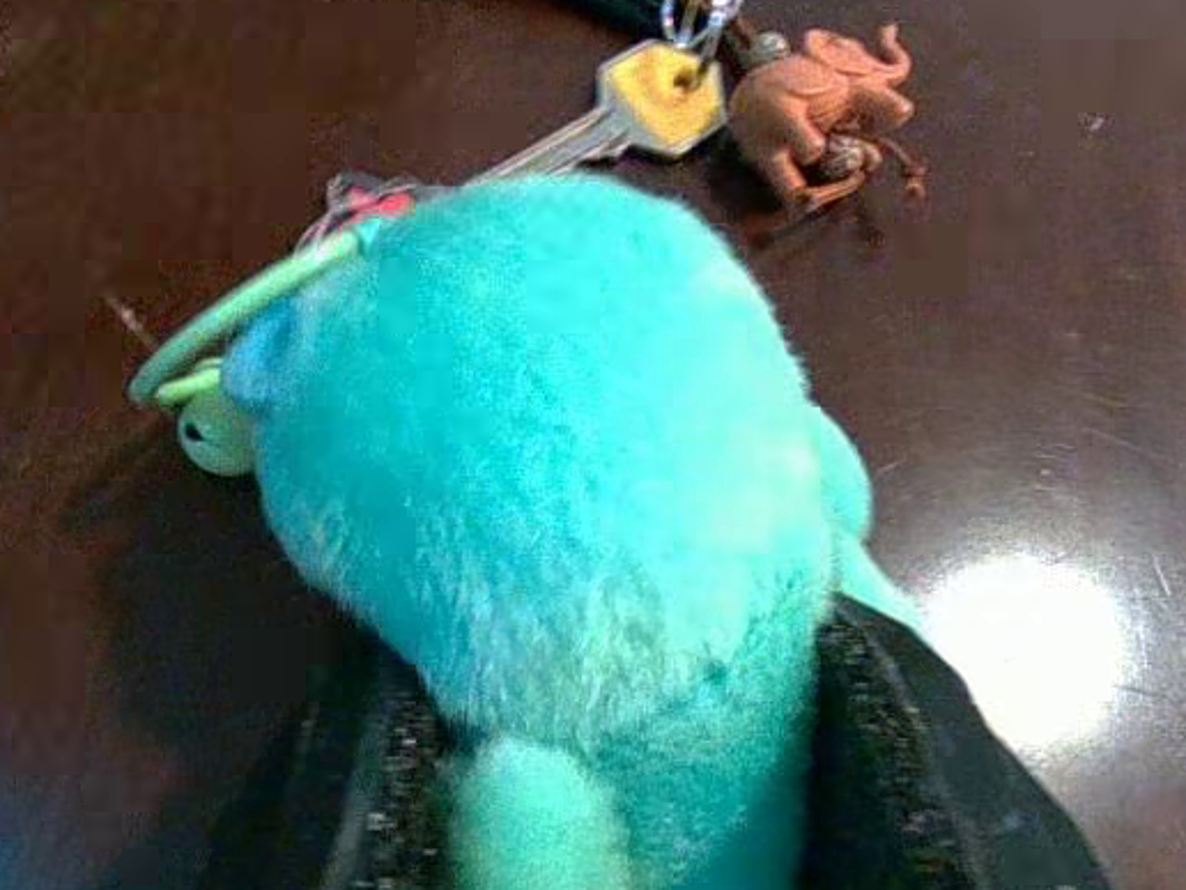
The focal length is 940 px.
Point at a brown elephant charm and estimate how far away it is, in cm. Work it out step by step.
Pixel: (819, 109)
Edges: (734, 137), (910, 104)
Size in pixels = sqrt((910 - 734)^2 + (137 - 104)^2) = 179 px
Actual size ≈ 3.0 cm
Depth = focal length * actual size / size in pixels = 940 * 3.0 / 179 = 15.8 cm
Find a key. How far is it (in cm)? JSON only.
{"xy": [651, 109], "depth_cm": 16.2}
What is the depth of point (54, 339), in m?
0.143
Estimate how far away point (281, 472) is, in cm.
9.2
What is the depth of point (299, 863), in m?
0.068
